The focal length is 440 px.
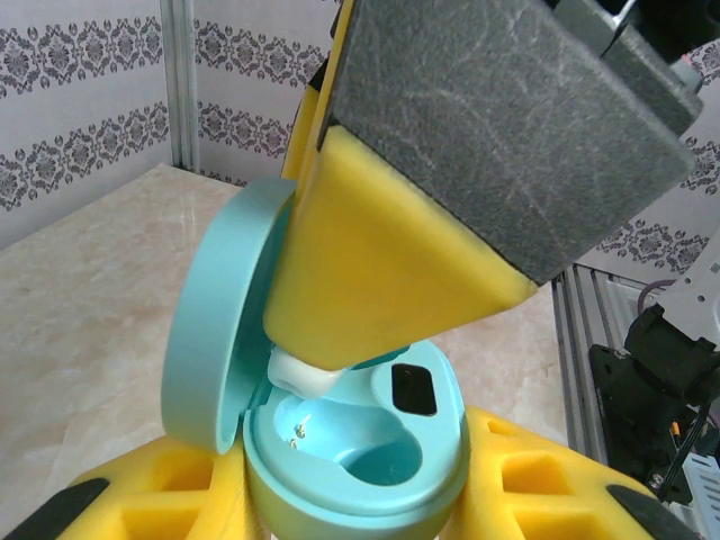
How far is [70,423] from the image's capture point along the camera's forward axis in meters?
0.39

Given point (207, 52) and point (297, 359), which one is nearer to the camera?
point (297, 359)

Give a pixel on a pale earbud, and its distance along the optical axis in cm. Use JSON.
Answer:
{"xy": [302, 371], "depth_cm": 7.8}

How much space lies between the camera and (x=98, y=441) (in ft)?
1.24

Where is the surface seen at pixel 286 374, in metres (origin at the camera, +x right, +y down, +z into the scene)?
(-0.012, 0.018, 0.078)

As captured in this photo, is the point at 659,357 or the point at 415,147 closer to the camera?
the point at 415,147

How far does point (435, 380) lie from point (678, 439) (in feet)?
1.75

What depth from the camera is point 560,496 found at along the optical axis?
0.207 feet

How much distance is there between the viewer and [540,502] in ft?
0.20

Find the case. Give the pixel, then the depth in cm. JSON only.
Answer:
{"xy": [371, 449], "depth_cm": 8.5}

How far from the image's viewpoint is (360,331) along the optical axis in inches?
2.70

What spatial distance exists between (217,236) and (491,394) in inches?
18.87

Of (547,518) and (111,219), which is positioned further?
(111,219)

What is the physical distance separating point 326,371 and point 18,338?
1.649 ft

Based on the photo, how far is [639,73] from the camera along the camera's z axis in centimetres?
6.4

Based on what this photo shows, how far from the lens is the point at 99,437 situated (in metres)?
0.38

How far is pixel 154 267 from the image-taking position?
22.47 inches

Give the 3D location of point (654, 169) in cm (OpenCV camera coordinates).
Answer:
(4.0, -1.4, 5.8)
